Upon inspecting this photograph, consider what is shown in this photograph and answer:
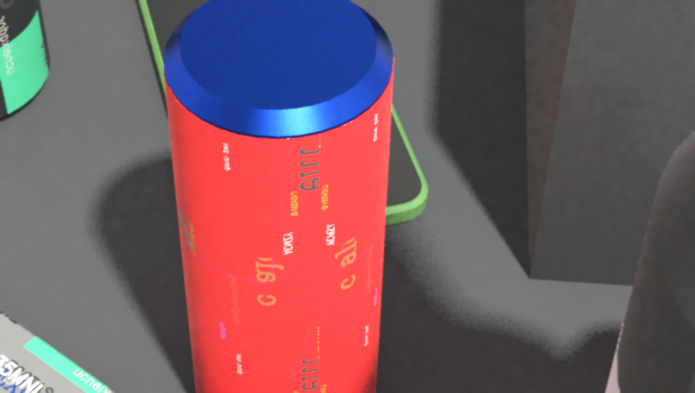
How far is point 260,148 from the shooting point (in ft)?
1.028

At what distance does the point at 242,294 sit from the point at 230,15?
0.069 metres

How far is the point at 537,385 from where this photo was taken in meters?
0.426

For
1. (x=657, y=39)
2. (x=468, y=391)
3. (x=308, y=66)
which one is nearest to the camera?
(x=308, y=66)

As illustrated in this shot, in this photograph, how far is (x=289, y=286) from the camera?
347 mm

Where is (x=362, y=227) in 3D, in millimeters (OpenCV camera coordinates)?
(4, 7, 345)

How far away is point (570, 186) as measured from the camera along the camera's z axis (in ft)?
1.387

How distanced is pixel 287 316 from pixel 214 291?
0.019m

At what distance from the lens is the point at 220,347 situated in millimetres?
373

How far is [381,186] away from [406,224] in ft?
0.410

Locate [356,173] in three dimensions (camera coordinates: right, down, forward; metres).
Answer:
(0.002, -0.005, 0.329)

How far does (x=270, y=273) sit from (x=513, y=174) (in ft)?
0.536

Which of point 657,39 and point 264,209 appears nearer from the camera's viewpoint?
point 264,209

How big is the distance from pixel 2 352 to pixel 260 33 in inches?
4.79

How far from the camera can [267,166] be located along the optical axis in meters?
0.317

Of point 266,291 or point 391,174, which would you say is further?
point 391,174

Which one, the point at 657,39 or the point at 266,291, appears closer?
the point at 266,291

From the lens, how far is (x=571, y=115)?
15.83 inches

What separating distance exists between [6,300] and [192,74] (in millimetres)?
157

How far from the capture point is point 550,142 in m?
0.416

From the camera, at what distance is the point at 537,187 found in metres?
0.448

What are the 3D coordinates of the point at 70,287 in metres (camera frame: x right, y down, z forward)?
(-0.087, 0.029, 0.448)

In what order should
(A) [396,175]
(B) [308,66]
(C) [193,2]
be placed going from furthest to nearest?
(C) [193,2], (A) [396,175], (B) [308,66]
